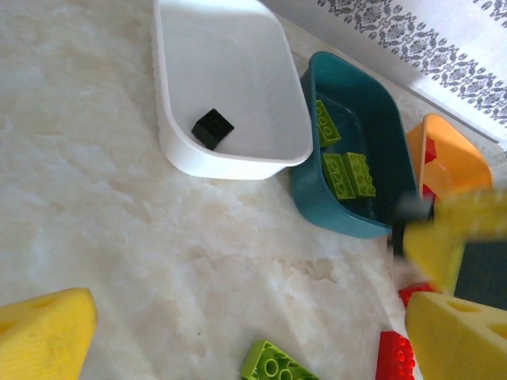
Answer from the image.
Which gripper side, right or left, should face away from the red lego at (394, 362) for a sideways push, as the camera sees it? left
Starting above the lime green plastic brick at (268, 363), does the gripper need to move left in the image to reach the red lego at (394, 362)? no
